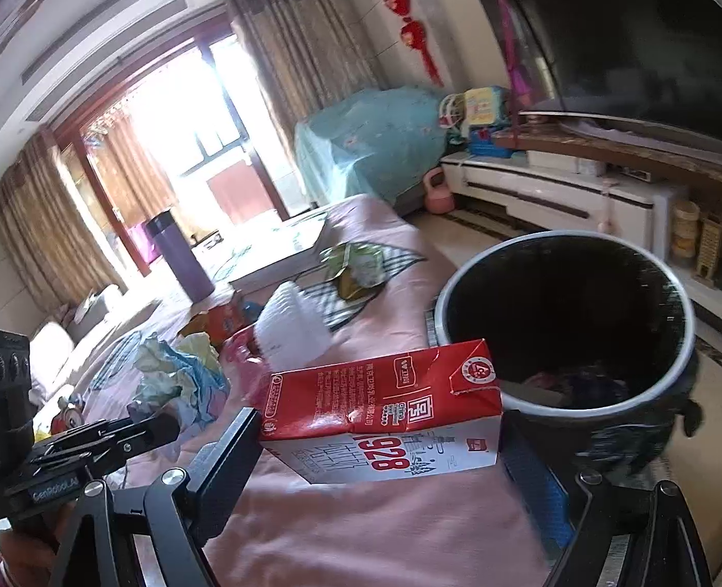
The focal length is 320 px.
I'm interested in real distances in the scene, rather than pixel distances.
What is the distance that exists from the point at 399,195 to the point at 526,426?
1682mm

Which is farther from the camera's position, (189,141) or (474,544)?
(189,141)

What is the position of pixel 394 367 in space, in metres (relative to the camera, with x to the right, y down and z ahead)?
(0.011, 0.025, 0.106)

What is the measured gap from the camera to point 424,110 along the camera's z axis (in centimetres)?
151.5

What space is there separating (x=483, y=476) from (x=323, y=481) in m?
0.087

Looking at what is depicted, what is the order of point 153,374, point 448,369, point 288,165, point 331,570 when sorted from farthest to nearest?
1. point 288,165
2. point 153,374
3. point 331,570
4. point 448,369

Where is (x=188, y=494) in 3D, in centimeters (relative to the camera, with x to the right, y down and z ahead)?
(-4.8, 5.2, 6.3)

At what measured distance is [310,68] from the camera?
201.2cm

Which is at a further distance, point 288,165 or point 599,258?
point 288,165

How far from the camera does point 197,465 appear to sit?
0.074m

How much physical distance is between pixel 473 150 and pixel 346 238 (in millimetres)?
1216

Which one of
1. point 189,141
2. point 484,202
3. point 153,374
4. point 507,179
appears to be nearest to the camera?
point 153,374

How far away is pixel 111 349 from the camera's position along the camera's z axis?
0.606m

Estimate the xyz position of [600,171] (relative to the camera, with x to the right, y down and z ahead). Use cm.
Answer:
(78.1, -43.1, 77.1)

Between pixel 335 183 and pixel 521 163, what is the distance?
109.6cm

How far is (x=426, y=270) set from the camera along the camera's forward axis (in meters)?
0.341

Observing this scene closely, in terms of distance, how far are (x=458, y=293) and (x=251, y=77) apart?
8.577ft

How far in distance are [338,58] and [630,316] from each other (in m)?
2.711

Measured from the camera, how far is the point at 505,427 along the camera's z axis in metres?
0.093

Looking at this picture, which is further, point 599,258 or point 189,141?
point 189,141

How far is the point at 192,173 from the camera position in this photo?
3264mm

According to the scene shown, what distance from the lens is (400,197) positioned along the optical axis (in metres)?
1.689

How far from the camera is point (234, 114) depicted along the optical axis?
212.1 centimetres
